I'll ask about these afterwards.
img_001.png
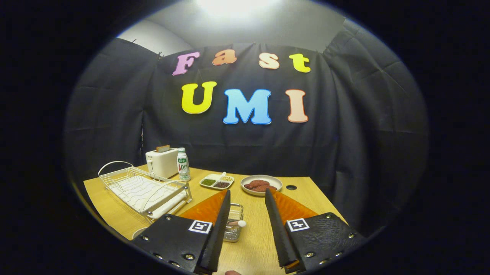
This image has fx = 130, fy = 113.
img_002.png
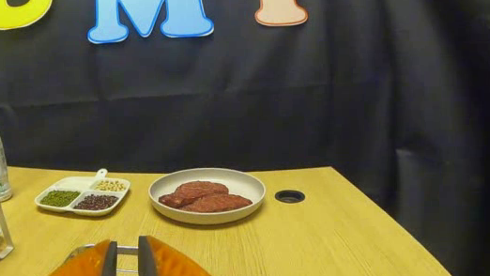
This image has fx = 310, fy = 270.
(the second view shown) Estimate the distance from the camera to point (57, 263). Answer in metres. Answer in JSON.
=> {"estimate_m": 0.292}
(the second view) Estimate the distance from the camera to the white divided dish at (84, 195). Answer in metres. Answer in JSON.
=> {"estimate_m": 0.480}
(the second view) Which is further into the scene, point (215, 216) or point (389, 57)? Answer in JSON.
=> {"estimate": "point (389, 57)"}
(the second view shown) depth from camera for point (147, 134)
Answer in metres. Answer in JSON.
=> {"estimate_m": 0.793}
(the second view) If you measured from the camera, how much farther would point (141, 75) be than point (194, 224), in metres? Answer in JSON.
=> {"estimate_m": 0.323}
